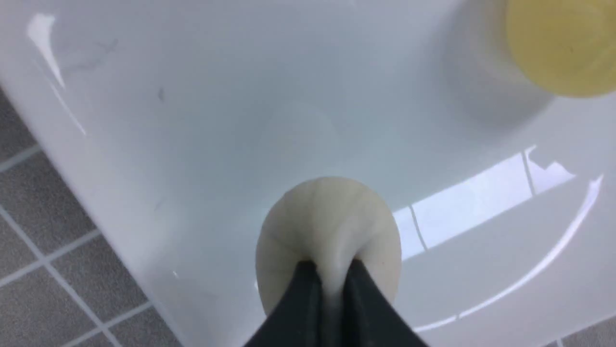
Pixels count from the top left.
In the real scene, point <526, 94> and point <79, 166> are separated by 18.4 centimetres, point to point.
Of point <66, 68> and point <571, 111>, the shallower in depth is point <66, 68>.
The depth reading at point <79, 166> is 16.2 centimetres.
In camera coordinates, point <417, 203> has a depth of 19.8 centimetres.
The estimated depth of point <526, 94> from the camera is 18.9 centimetres.
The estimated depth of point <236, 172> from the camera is 18.0 centimetres.
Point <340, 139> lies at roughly 18.3 centimetres from the camera.
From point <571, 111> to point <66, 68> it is 20.6 centimetres.
